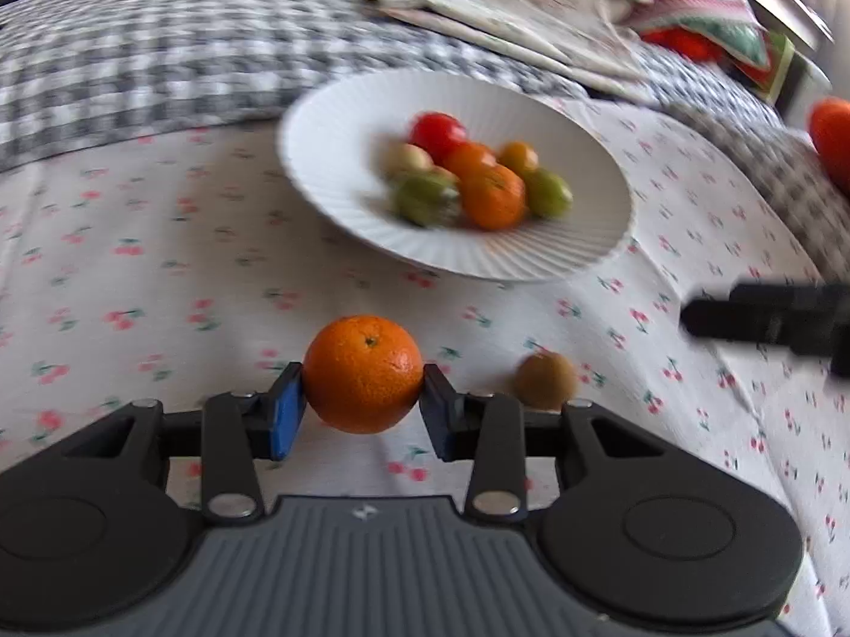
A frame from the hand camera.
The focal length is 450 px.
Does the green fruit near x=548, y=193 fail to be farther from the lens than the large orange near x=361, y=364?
No.
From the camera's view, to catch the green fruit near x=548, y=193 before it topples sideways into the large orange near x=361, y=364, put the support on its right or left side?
Left.
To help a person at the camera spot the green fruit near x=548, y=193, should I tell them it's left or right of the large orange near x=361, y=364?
Right.
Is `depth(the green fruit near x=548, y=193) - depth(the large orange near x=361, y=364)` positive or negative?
Positive.
